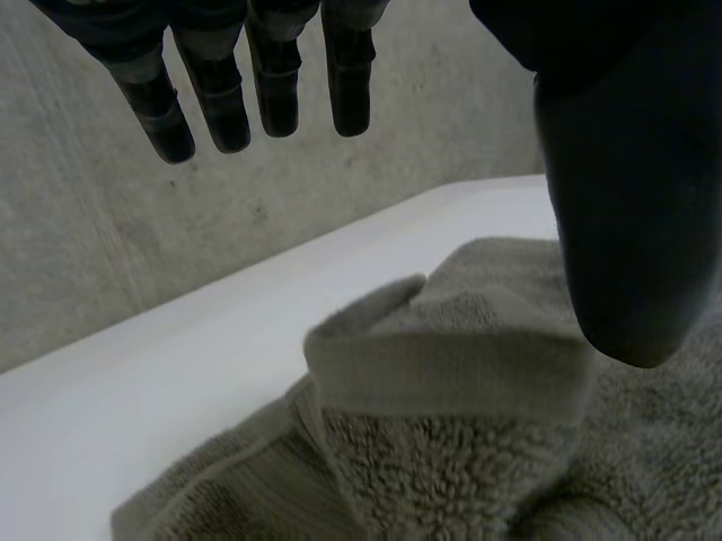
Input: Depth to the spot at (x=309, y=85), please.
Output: Approximately 739 mm
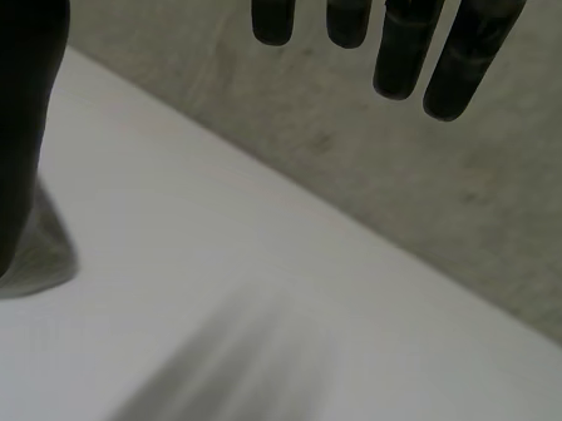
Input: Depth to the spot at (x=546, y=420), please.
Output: Approximately 491 mm
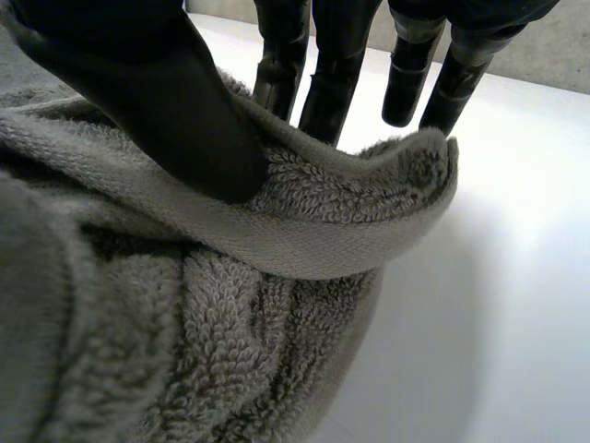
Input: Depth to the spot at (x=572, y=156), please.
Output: Approximately 293 mm
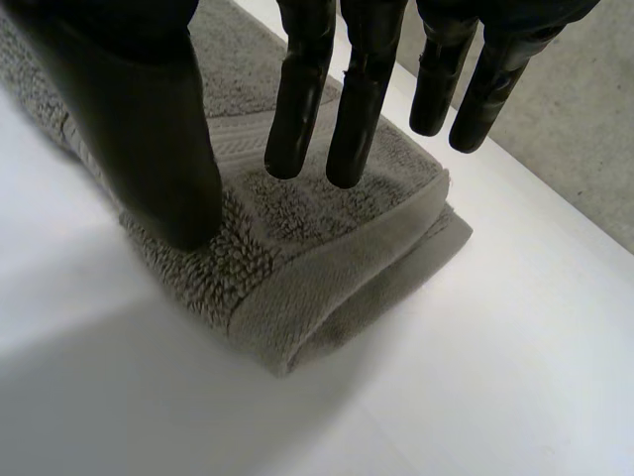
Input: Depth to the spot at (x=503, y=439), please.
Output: Approximately 198 mm
